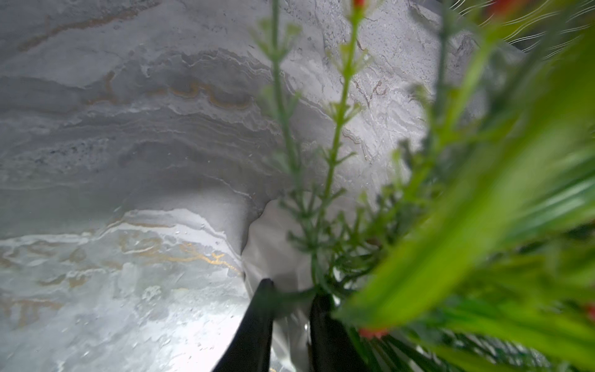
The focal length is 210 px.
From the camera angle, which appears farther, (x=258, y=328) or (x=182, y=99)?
(x=182, y=99)

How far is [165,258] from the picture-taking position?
0.402ft

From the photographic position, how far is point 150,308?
120 mm

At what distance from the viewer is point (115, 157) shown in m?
0.112

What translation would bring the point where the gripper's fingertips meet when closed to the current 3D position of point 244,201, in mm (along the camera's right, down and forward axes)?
(-34, -35, 48)

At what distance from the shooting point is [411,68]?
0.221 metres

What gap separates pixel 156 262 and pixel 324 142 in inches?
5.45

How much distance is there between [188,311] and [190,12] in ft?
0.566

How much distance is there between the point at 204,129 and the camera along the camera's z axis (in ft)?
0.432

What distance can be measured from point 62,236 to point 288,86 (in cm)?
15.4

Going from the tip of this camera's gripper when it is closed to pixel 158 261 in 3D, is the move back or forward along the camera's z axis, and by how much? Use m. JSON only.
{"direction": "forward", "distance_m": 0.026}

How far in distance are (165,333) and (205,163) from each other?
9.8 centimetres

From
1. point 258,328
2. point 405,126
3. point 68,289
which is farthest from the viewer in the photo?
point 405,126

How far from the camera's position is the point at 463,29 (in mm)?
268

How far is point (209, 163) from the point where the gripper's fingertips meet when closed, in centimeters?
8.8

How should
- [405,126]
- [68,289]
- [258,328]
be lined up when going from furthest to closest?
[405,126] > [68,289] > [258,328]

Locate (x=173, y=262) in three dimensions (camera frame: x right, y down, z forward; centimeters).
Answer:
(-7.2, 4.8, 12.5)

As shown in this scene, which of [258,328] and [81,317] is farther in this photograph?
[81,317]

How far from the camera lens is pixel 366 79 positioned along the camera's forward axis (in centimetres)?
19.3

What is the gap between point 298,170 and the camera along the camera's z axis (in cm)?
16.1

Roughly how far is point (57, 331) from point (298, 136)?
16.9cm

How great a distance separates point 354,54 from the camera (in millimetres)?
186

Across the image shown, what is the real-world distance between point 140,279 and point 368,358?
12.2 cm

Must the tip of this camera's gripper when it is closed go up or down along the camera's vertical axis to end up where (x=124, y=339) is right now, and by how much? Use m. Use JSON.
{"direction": "down", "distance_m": 0.033}

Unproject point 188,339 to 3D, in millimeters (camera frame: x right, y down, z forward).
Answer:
(-65, 94, 128)

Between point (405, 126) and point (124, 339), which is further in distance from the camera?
point (405, 126)

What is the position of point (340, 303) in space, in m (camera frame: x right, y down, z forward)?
(0.017, 0.044, 0.077)
